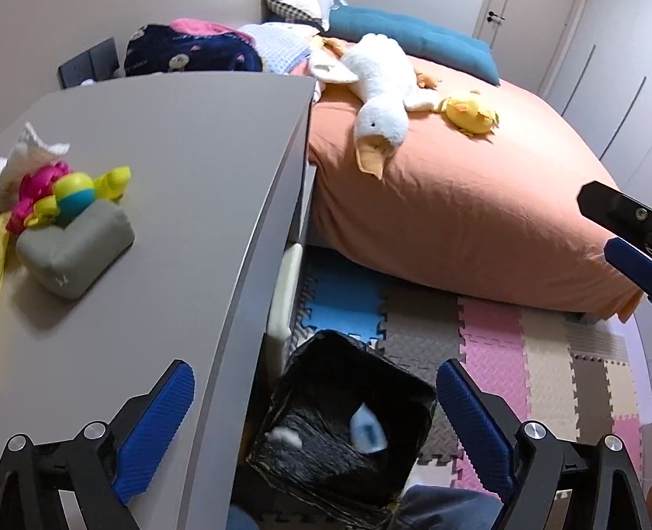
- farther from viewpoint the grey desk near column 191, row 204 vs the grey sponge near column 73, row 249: grey desk
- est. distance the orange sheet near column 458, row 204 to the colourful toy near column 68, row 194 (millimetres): 835
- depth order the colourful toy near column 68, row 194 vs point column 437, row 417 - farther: point column 437, row 417
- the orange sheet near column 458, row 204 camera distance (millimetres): 791
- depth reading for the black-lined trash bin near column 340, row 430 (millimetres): 750
